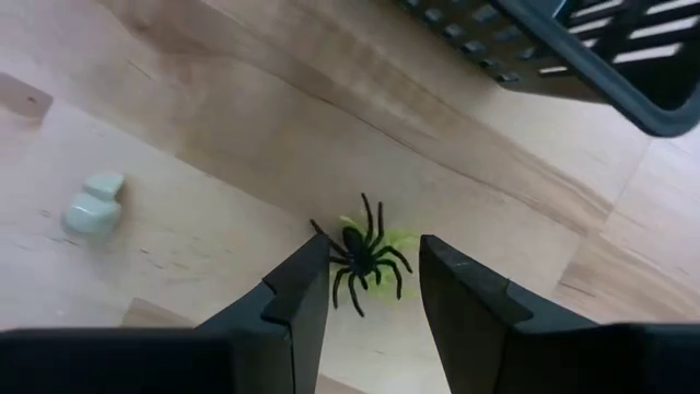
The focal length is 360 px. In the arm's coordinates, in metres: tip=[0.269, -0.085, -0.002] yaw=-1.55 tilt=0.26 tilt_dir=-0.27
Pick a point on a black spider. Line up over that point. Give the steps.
Black spider: pixel (363, 263)
Where the gripper would land: (378, 247)
Gap right in the image ≈ -0.005 m
Gap up in the image ≈ -0.005 m
Image right, in the arm's axes = (cos(yaw), sin(yaw)) = (cos(-1.55), sin(-1.55)) = (0.021, -1.000)
Image up, in the arm's axes = (-sin(yaw), cos(yaw)) = (1.000, 0.021)
Move = gap right * image right + gap up * image up = -0.005 * (0.021, -1.000) + (-0.005) * (1.000, 0.021) = (-0.005, 0.005) m
Goal = tip + move = (0.269, -0.085) + (-0.005, 0.005) = (0.264, -0.080) m
Length of the move = sqrt((-0.005)^2 + 0.005^2) = 0.007 m
Lined up already (within 0.02 m)? 0.007 < 0.02, so yes
